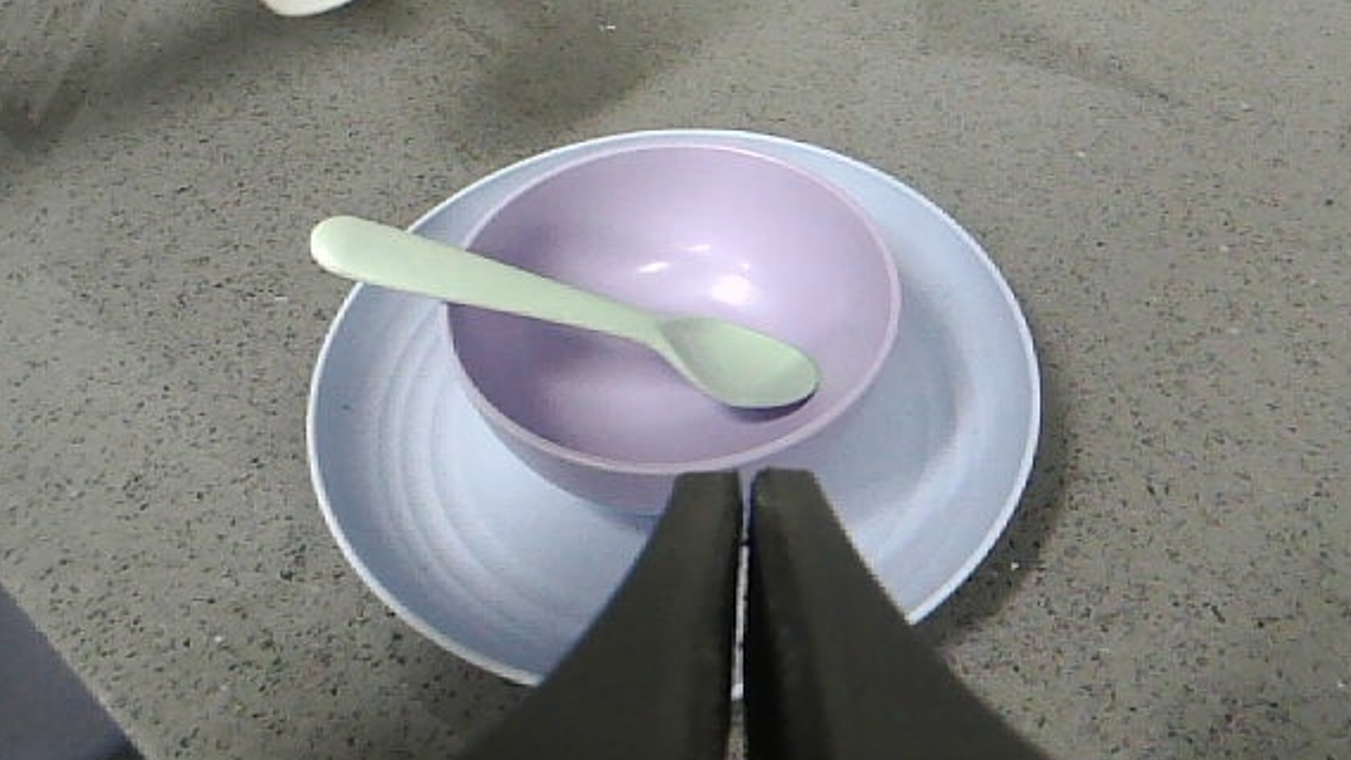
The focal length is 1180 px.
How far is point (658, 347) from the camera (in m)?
0.362
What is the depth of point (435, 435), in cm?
37.7
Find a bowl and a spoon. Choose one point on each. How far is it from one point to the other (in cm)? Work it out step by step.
Bowl: at (673, 229), depth ≈ 41.4 cm
Spoon: at (741, 366), depth ≈ 38.1 cm
Gap across the image ≈ 5.2 cm
Depth gap = 41.4 − 38.1 = 3.3 cm
Straight-line distance = √(gap across the image² + depth gap²) = √(5.2² + 3.3²) = 6.2 cm
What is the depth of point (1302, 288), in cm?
43.6
